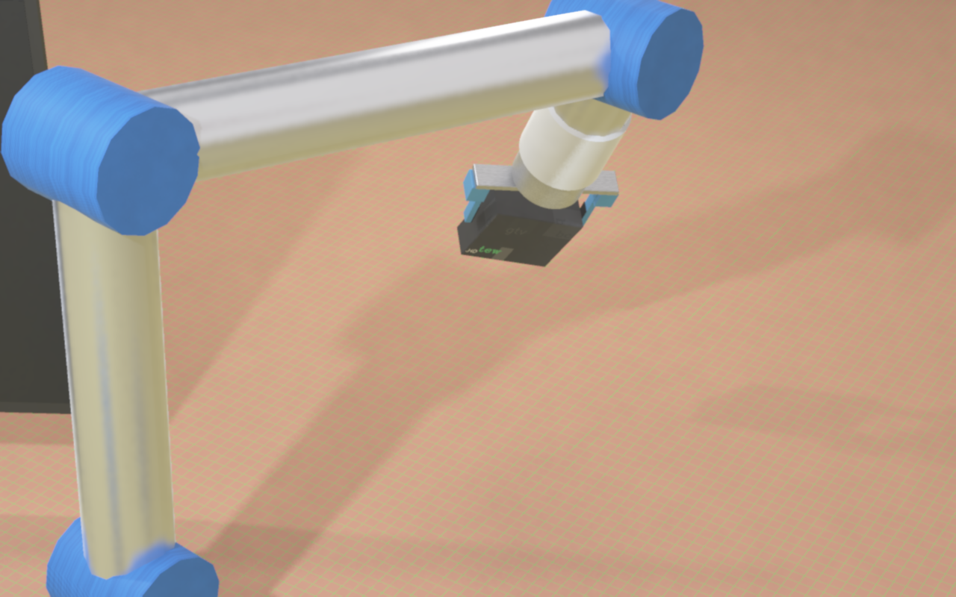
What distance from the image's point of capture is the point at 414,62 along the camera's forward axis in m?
1.306

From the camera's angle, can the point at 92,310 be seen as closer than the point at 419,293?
Yes

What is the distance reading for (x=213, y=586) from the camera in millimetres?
1392

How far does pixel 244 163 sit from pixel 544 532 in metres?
0.506

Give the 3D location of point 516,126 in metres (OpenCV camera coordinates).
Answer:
(0.046, -0.207, 2.260)

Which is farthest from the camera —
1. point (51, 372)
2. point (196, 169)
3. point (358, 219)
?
point (358, 219)

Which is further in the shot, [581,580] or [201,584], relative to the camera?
[581,580]

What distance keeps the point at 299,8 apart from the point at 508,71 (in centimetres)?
127.1

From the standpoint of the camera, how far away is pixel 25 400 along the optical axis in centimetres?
155.6

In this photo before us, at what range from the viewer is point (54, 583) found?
138.2 cm

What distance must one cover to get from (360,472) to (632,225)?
52.5 centimetres

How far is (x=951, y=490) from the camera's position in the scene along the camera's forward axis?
1.657 m

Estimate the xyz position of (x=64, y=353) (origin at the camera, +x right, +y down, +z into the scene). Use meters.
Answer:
(-0.336, 0.045, 1.529)

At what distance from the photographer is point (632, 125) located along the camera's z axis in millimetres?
2263

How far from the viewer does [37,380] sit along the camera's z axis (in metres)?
1.545

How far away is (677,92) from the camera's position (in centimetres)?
142.7

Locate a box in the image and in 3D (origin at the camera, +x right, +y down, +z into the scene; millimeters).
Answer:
[518, 229], at (35, -59, 1616)

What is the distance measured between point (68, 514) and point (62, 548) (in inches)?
9.75
